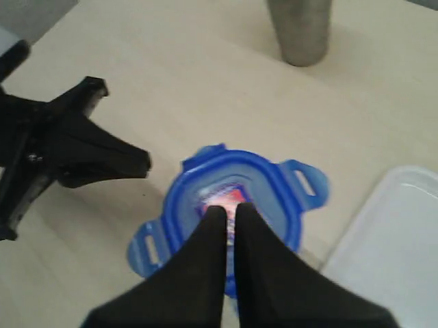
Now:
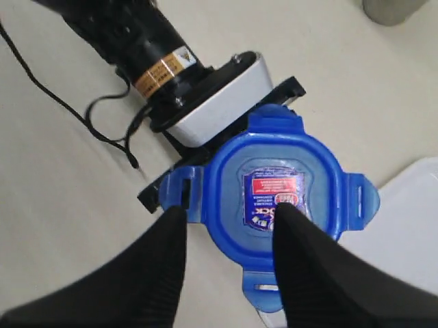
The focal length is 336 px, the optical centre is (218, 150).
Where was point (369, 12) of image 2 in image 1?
[292, 61]
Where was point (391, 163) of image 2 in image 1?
[360, 185]
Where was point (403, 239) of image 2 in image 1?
[401, 262]
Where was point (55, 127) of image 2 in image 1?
[45, 239]
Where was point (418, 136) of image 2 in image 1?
[380, 150]
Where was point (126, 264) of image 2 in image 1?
on the gripper
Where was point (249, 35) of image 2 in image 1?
[199, 111]
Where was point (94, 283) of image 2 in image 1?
on the gripper
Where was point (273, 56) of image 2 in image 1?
[222, 122]
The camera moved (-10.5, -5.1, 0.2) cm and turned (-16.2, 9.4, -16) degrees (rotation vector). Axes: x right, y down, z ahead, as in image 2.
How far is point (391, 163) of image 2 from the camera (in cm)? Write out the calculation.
Match in image 1: (360, 185)
Lens distortion: small
Corrected for the turn = (360, 185) rotated by (16.2, -9.4, 16) degrees = (297, 120)
Disparity in x = 297 - 391 = -94 px
Pixels from centre = 297 - 218 = 79 px
Depth = (focal length × move right - pixels from centre × move ahead) / disparity = (336 × (-10.5) - 79 × 0.2) / (-94) = (-3528 - 15.8) / (-94) = -3543.8 / (-94) = 37.7 cm
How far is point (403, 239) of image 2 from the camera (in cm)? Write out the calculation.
Match in image 1: (401, 262)
Lens distortion: small
Corrected for the turn = (401, 262) rotated by (16.2, -9.4, 16) degrees = (306, 193)
Disparity in x = 306 - 403 = -97 px
Pixels from centre = 306 - 218 = 88 px
Depth = (focal length × move right - pixels from centre × move ahead) / disparity = (336 × (-10.5) - 88 × 0.2) / (-97) = (-3528 - 17.6) / (-97) = -3545.6 / (-97) = 36.6 cm
